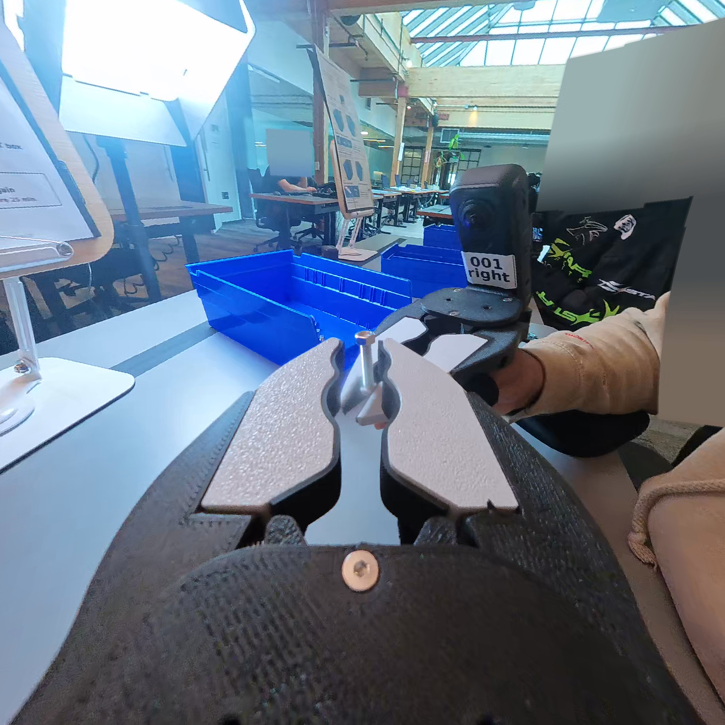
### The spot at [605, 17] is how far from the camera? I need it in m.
3.534 m

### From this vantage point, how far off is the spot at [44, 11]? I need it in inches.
12.7 in

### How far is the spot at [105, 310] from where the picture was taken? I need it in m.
1.893 m

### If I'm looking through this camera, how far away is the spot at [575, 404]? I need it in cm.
29.3 cm

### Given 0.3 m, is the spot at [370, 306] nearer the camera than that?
no

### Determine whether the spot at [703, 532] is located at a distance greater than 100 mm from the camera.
yes

